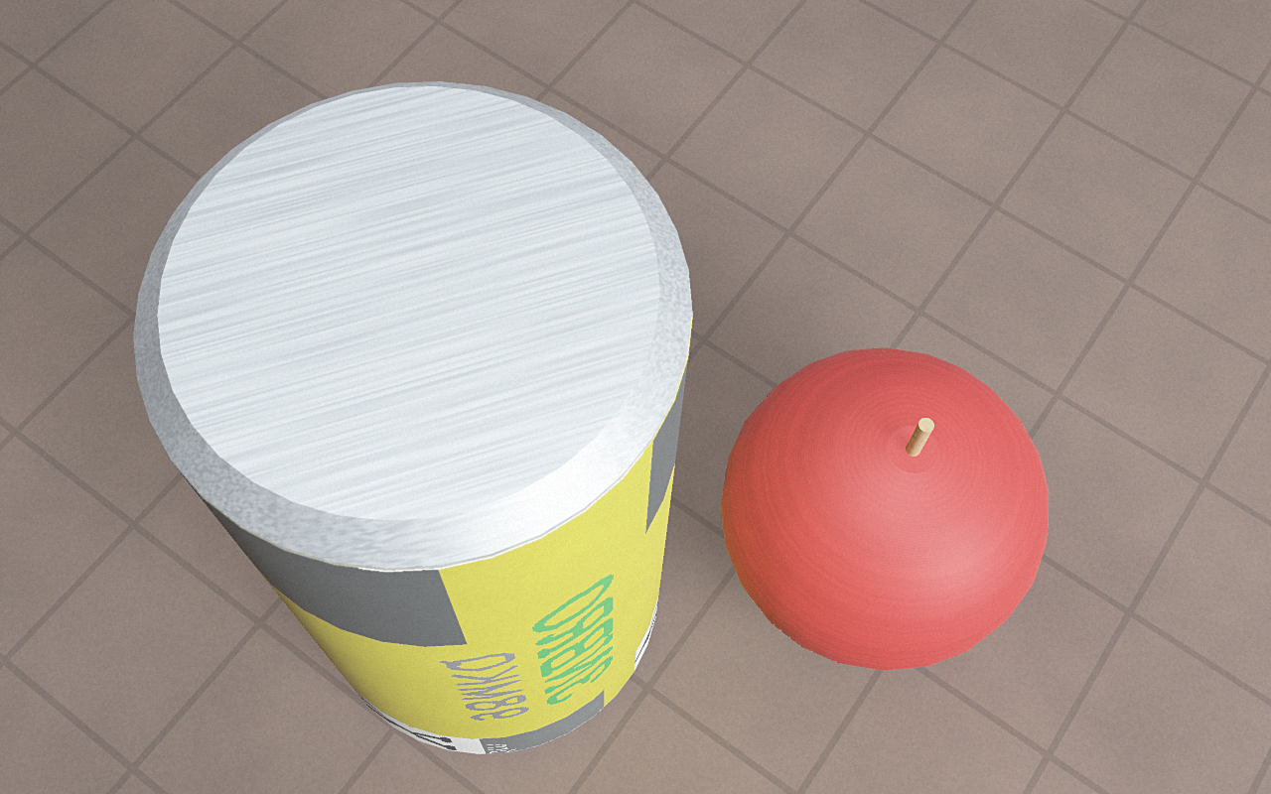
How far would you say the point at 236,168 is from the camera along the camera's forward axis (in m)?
0.156

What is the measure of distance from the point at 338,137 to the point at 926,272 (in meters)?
0.171

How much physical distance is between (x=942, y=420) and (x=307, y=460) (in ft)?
0.387

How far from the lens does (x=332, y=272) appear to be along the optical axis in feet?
0.493

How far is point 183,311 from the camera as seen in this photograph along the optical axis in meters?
0.148

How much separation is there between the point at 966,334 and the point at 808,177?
0.175 ft

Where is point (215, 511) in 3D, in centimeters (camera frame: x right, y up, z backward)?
(-4.7, -1.3, -14.5)

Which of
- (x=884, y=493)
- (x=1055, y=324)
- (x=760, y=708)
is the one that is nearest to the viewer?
(x=884, y=493)

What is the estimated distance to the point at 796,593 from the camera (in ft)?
0.724

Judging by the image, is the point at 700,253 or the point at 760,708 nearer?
the point at 760,708

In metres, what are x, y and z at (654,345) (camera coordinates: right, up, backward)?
(0.002, 0.006, -0.148)

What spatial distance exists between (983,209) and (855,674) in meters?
0.116

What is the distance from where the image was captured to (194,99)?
0.311m

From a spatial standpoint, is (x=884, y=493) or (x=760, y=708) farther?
(x=760, y=708)

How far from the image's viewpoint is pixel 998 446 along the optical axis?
0.721 ft

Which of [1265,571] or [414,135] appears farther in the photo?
[1265,571]

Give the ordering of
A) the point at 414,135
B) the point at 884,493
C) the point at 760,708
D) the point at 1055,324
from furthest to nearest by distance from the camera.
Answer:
the point at 1055,324 > the point at 760,708 > the point at 884,493 > the point at 414,135

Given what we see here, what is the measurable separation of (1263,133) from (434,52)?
20.4cm

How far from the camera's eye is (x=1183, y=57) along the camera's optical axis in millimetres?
323

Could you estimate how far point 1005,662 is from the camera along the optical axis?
256mm

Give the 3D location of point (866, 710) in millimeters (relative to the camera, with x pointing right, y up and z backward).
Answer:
(45, -61, -251)

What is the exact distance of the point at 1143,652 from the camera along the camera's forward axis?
0.844 feet
